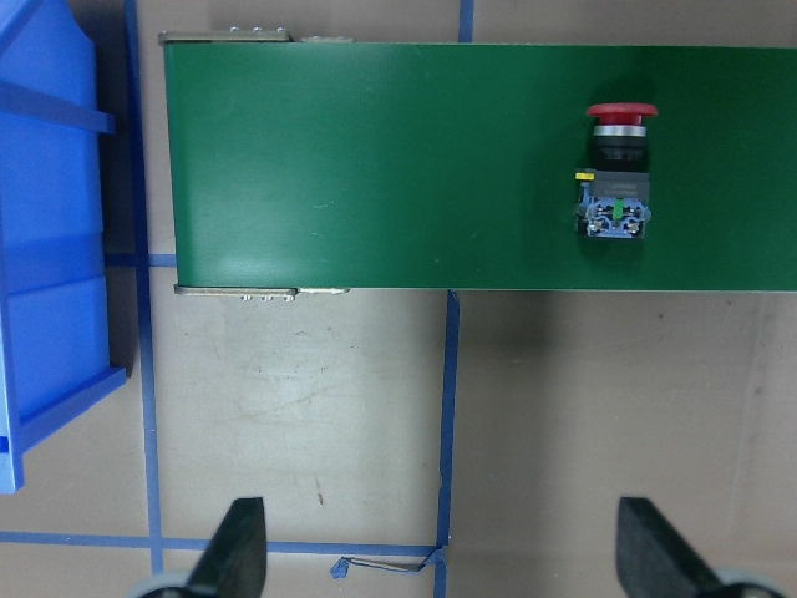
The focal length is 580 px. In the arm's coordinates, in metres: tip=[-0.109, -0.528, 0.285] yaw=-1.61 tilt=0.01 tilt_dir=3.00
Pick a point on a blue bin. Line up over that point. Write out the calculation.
Blue bin: at (56, 373)
Spot straight below the gripper: (421, 327)
Gap right in the image ~ -0.242 m
Gap up in the image ~ -0.012 m
Image right, in the arm's axes = (cos(yaw), sin(yaw)) = (cos(-1.61), sin(-1.61)) = (-0.039, -0.999)
Image up, in the arm's axes = (-sin(yaw), cos(yaw)) = (0.999, -0.039)
Move = gap right * image right + gap up * image up = -0.242 * (-0.039, -0.999) + (-0.012) * (0.999, -0.039) = (-0.003, 0.242) m
New position = tip + move = (-0.109, -0.528) + (-0.003, 0.242) = (-0.112, -0.286) m
Distance to move = sqrt((-0.003)**2 + 0.242**2) = 0.242 m
Already lined up (within 0.02 m)? 0.242 >= 0.02, so no
